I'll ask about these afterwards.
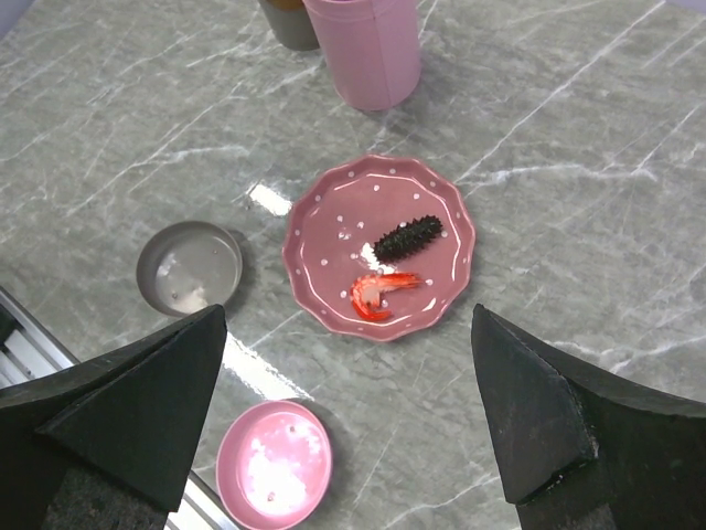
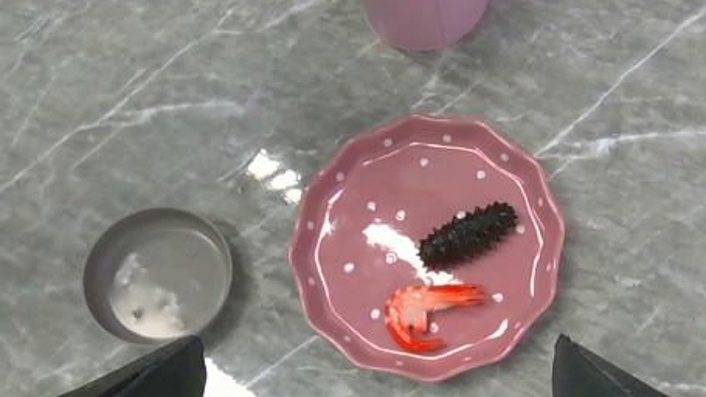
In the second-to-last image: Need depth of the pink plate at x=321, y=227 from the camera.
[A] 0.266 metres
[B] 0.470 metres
B
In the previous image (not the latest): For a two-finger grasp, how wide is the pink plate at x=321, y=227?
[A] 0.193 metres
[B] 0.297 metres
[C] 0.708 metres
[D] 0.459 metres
A
